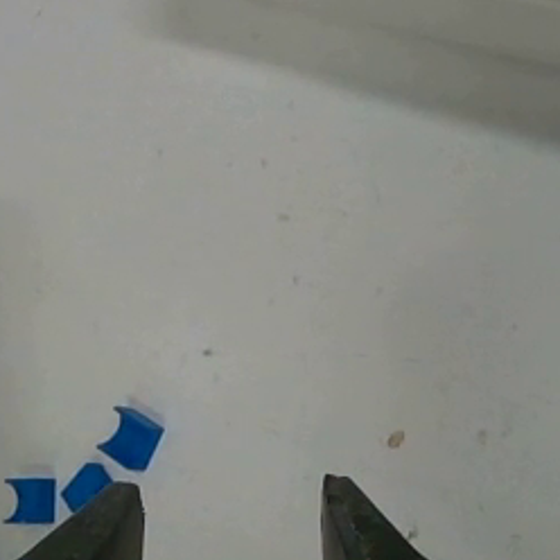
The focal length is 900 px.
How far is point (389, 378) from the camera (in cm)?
25.3
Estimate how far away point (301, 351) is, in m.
0.27
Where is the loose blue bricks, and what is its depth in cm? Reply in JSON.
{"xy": [132, 439], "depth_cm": 29.4}
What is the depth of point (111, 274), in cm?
31.2
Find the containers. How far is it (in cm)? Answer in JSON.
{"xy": [552, 5], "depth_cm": 18.8}
